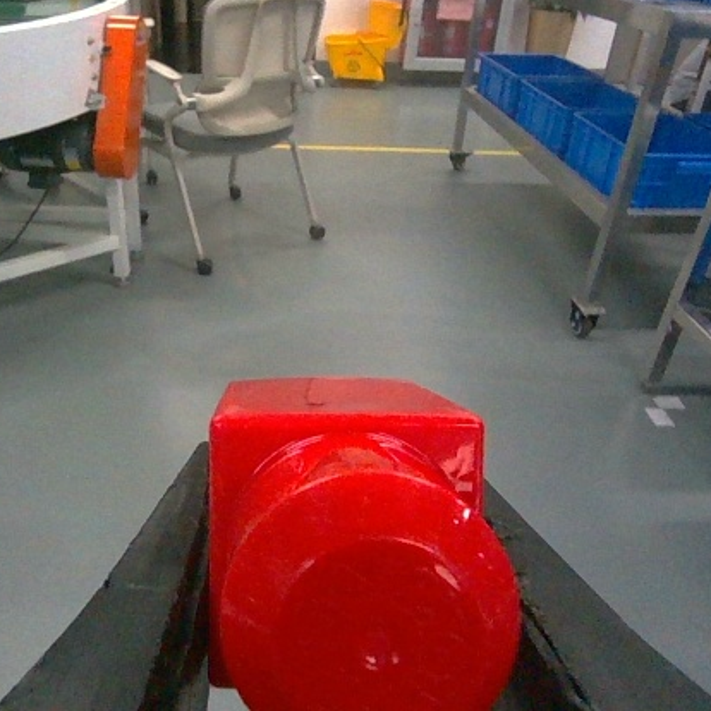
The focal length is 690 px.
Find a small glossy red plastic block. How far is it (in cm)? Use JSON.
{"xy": [364, 591], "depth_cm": 6.1}
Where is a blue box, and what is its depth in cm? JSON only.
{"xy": [670, 186], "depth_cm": 185.8}
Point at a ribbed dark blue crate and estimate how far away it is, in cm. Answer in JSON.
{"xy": [548, 100], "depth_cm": 232.5}
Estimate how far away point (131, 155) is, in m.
1.927
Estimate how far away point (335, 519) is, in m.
0.062
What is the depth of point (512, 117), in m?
2.660
